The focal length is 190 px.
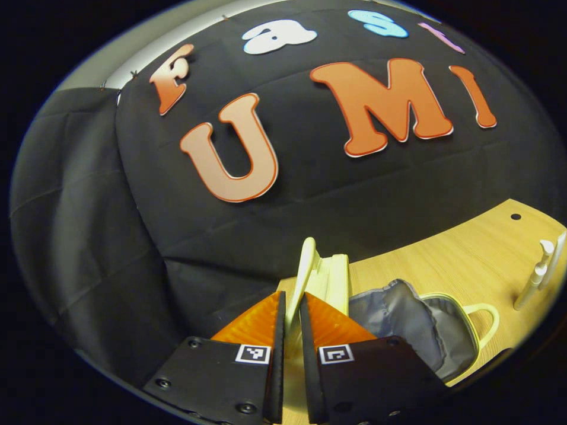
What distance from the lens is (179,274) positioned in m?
0.571

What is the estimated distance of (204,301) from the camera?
0.550 meters

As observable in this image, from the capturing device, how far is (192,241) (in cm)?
57.7

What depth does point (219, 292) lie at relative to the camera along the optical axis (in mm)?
570

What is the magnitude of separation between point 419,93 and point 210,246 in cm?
80.6

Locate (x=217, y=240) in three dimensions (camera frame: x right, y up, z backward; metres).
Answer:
(-0.212, -0.102, -0.576)

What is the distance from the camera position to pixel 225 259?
593mm

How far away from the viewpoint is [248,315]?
98 millimetres

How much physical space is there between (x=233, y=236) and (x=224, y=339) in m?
0.517

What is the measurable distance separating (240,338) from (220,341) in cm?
1.3

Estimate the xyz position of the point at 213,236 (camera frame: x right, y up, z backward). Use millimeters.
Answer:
(-225, -88, -573)

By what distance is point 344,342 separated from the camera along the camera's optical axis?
64 mm

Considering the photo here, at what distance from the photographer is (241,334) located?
0.246 ft

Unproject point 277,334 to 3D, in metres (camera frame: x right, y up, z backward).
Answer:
(-0.004, -0.069, -0.075)

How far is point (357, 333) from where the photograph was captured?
70mm
